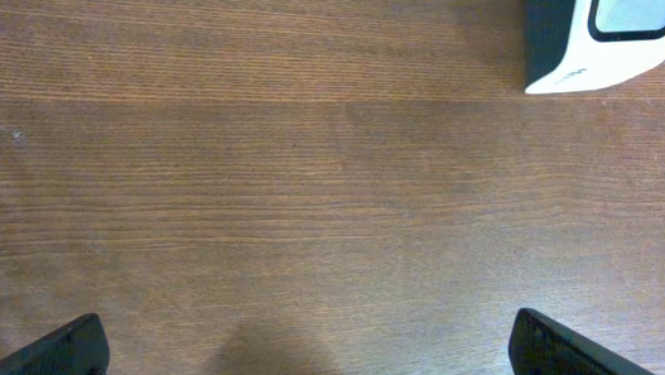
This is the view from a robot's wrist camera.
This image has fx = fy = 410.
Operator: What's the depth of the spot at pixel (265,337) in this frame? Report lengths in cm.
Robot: The range from the camera to the spot at pixel (265,337) is 30.4 centimeters.
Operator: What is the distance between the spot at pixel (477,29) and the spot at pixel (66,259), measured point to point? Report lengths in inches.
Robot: As the crow flies, the spot at pixel (477,29) to the spot at pixel (66,259) is 14.1 inches.
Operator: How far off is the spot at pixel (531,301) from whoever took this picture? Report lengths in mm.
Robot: The spot at pixel (531,301) lies at roughly 355 millimeters from the camera.
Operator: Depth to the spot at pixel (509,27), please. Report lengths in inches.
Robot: The estimated depth of the spot at pixel (509,27) from the camera is 13.7 inches.
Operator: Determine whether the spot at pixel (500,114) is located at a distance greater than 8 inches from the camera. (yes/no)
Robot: Yes
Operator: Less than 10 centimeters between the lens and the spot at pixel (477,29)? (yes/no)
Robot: No
